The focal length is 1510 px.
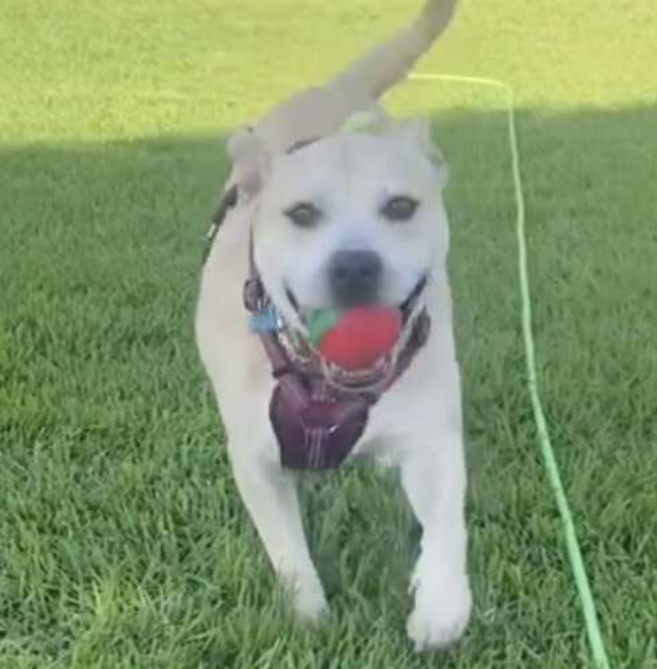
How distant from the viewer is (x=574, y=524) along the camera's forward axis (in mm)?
2777

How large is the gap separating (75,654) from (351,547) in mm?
575

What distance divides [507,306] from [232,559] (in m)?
1.70

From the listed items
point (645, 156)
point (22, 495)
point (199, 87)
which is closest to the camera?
point (22, 495)

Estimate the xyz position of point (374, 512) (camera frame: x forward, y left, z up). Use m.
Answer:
(2.84, -0.09, -0.33)

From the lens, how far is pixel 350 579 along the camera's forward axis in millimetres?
2611

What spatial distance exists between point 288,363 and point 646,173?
147 inches

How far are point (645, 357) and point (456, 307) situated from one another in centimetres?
66

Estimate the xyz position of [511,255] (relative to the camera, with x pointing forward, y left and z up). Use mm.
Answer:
(4660, -565, 244)

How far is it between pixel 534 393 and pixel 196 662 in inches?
49.7

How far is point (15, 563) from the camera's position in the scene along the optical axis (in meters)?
2.66

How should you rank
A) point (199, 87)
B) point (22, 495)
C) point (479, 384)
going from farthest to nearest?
1. point (199, 87)
2. point (479, 384)
3. point (22, 495)

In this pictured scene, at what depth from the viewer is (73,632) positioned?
2470 mm

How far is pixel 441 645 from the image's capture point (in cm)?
235

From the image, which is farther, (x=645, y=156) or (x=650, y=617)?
(x=645, y=156)

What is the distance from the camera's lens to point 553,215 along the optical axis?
5.18 metres

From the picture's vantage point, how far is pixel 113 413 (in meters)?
3.30

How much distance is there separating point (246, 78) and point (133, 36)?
2.20m

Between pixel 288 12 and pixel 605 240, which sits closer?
pixel 605 240

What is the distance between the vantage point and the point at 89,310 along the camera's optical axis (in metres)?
4.00

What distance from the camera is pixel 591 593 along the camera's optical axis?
253cm

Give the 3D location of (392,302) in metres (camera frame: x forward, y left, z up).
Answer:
(2.38, -0.10, 0.05)

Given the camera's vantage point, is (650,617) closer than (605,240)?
Yes
